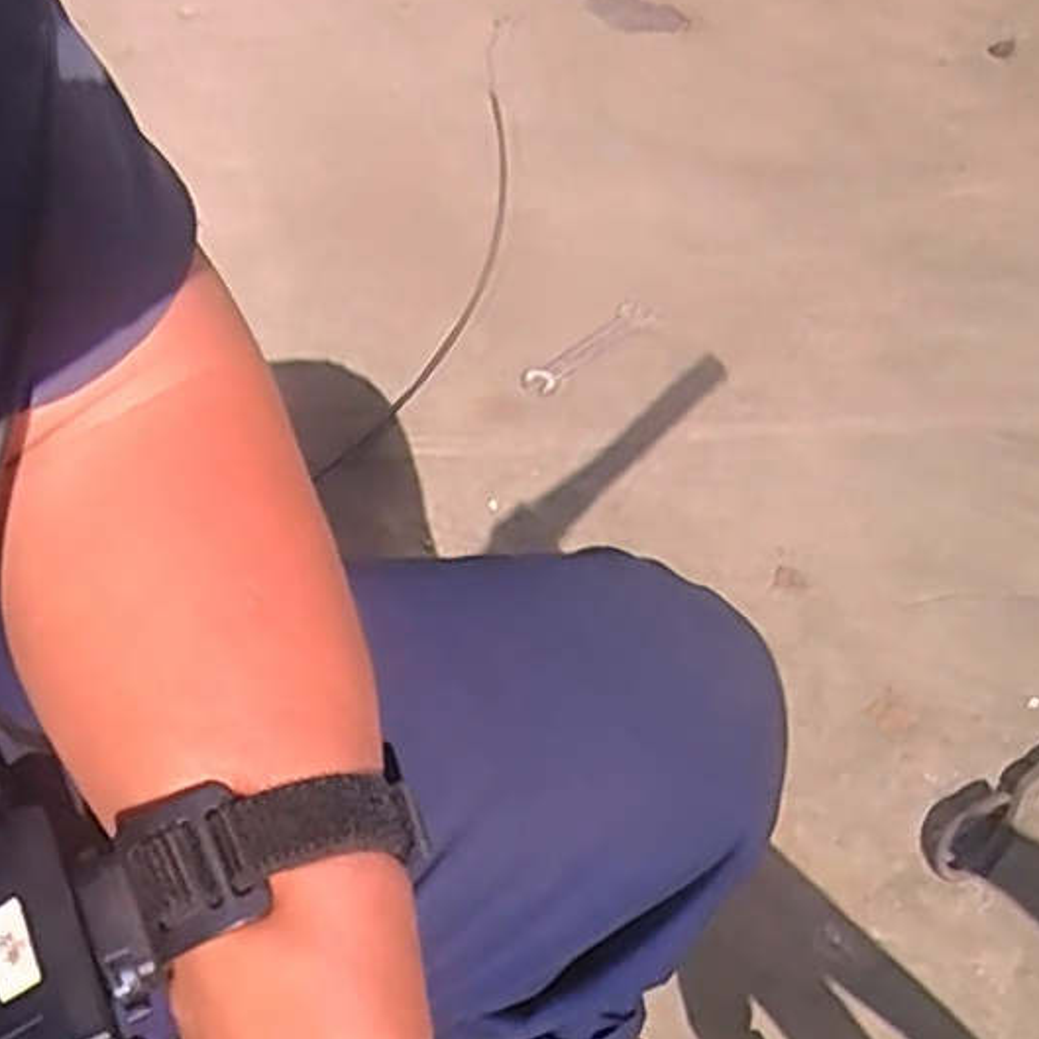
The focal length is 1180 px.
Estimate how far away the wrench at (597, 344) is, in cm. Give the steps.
Edge pixels: (526, 391), (646, 308)
Real span across the line of sight ≈ 13.8 cm
Apparent span = √((646 − 526)² + (391 − 308)²) = 146 px
Distance from the camera = focal length × real span ÷ apparent span = 1180 × 13.8 ÷ 146 = 111.5 cm
